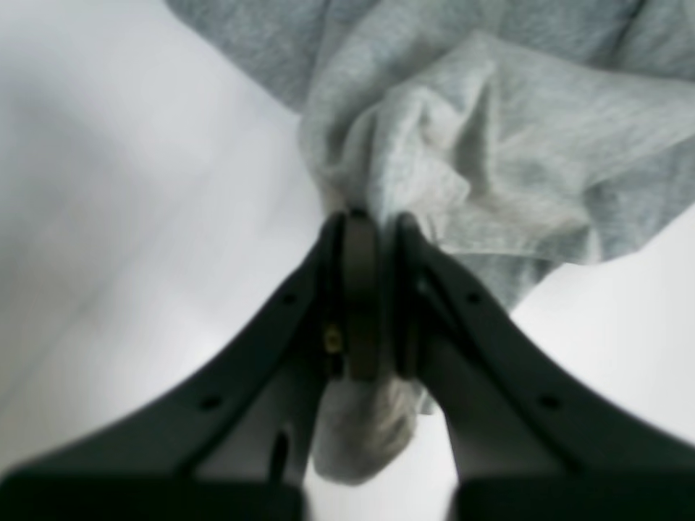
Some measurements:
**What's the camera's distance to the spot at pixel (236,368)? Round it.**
About 0.07 metres.

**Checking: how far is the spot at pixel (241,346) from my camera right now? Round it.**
About 0.07 metres.

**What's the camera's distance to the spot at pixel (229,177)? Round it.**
About 0.25 metres.

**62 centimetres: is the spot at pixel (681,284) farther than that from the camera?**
No.

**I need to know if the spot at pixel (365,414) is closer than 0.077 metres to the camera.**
No.

